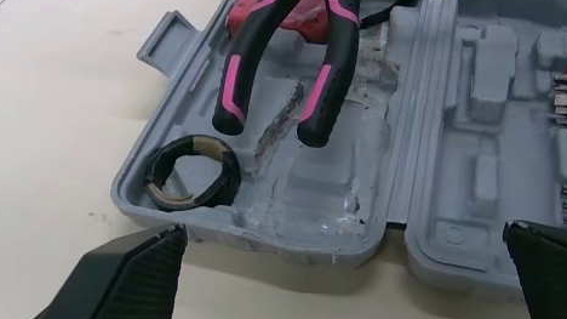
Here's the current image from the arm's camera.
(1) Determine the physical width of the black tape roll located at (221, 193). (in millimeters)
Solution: It's about 44 mm across.
